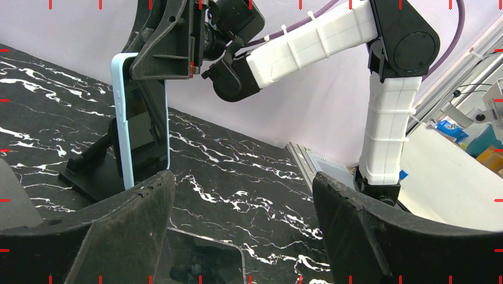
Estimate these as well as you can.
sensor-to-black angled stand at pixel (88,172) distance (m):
0.328
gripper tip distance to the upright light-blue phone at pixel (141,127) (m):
0.171
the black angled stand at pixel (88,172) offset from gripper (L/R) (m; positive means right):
-0.202
